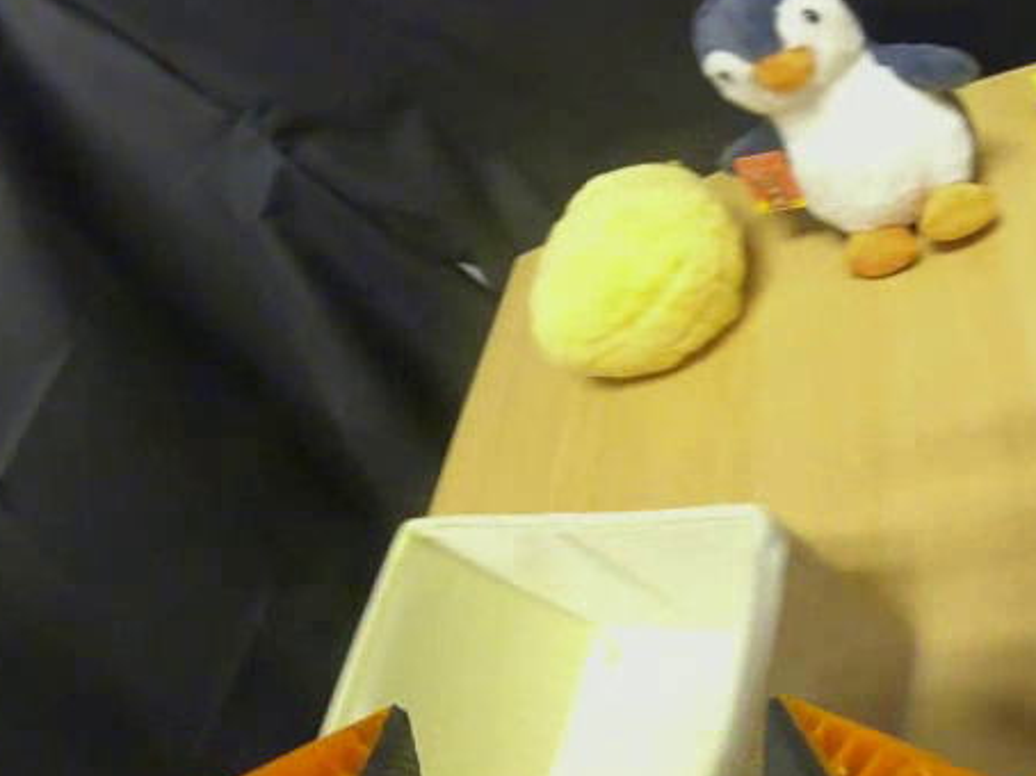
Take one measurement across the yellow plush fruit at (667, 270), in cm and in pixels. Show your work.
Physical size ≈ 13.5 cm
Edges: (537, 270), (742, 270)
Apparent size = 742 − 537 = 205 px
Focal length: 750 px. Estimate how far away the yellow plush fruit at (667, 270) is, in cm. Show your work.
Depth = focal length × physical size ÷ apparent size = 750 × 13.5 ÷ 205 = 49.4 cm
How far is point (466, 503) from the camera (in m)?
0.61
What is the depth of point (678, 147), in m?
0.79
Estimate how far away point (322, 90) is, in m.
0.84
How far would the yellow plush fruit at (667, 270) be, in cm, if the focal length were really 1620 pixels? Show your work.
Depth = focal length × physical size ÷ apparent size = 1620 × 13.5 ÷ 205 = 106.7 cm
